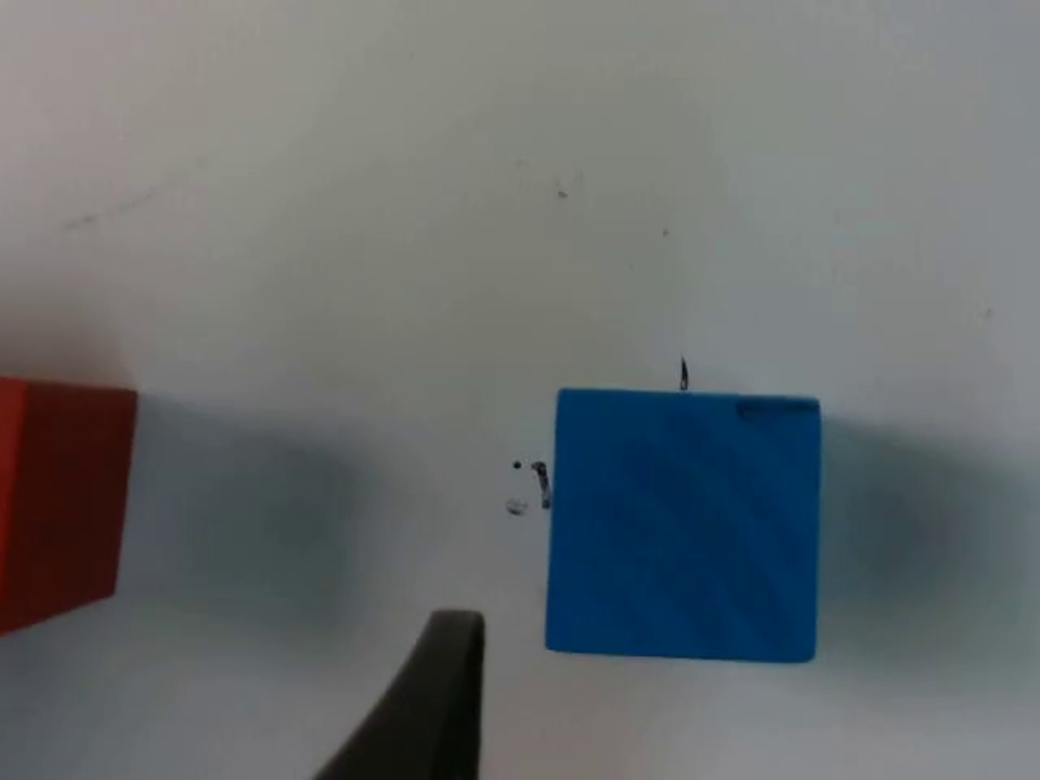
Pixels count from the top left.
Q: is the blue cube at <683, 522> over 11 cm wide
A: Nope
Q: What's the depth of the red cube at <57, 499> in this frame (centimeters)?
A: 20.8
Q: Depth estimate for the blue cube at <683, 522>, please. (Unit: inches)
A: 7.3
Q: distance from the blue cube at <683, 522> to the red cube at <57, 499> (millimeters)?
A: 129
